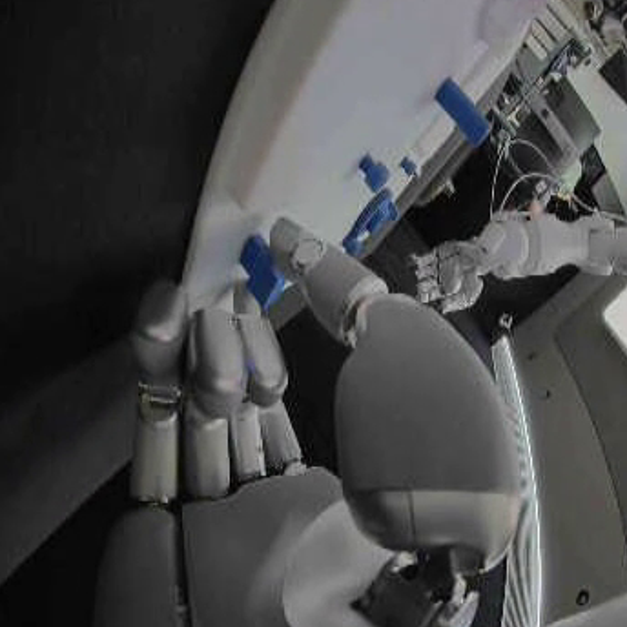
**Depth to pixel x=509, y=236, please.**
around 360 mm

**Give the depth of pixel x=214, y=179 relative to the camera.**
around 74 mm

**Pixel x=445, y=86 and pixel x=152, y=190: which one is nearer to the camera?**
pixel x=152, y=190

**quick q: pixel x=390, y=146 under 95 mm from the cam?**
no

